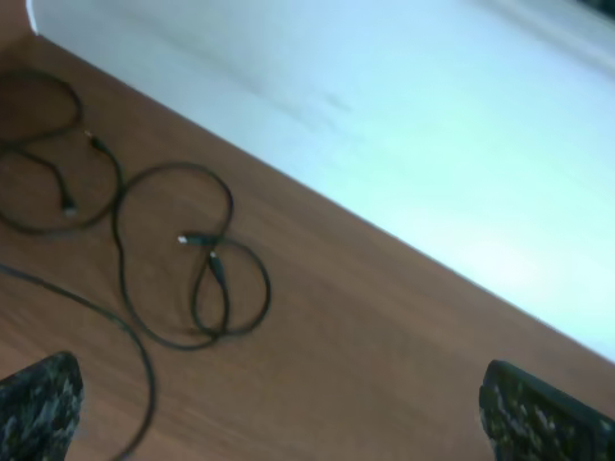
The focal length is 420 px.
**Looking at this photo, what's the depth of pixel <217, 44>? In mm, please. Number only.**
584

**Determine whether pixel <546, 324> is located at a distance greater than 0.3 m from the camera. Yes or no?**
Yes.

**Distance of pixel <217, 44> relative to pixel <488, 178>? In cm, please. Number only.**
42.3

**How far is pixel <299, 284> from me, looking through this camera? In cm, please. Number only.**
60.3

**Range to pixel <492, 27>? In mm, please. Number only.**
453

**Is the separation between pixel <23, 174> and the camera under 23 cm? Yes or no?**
No.

